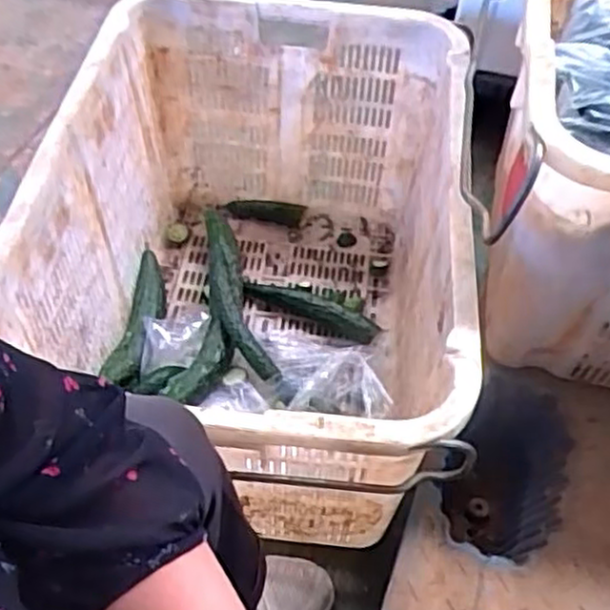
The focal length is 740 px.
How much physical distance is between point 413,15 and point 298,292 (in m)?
0.410

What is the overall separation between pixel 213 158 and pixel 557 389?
25.56 inches

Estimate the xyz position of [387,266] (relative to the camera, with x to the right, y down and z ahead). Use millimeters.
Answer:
(132, -62, 1182)

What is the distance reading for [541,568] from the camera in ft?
2.450

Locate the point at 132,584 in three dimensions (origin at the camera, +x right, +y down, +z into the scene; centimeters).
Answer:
(-9.0, 14.6, 37.8)

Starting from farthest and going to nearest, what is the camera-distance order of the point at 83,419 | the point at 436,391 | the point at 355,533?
the point at 355,533
the point at 436,391
the point at 83,419

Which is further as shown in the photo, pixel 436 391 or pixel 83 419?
pixel 436 391

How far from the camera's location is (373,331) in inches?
41.88

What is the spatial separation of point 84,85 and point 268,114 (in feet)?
1.076

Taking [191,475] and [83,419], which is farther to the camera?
[191,475]

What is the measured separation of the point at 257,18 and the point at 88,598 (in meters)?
0.832

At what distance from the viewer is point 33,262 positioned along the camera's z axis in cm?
76.1

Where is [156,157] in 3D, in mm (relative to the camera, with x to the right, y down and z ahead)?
(-223, -221, 1119)

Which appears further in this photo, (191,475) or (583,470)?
(583,470)

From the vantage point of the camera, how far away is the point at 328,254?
1.189 metres

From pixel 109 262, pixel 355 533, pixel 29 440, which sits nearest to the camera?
pixel 29 440

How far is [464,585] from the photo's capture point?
734 mm

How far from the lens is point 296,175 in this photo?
1198 mm

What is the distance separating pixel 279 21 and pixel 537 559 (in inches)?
29.41

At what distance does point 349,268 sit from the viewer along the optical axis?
1.175m

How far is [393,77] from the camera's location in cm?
105.7

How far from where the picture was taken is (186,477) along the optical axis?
1.403ft

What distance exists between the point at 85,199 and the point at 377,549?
0.550 metres
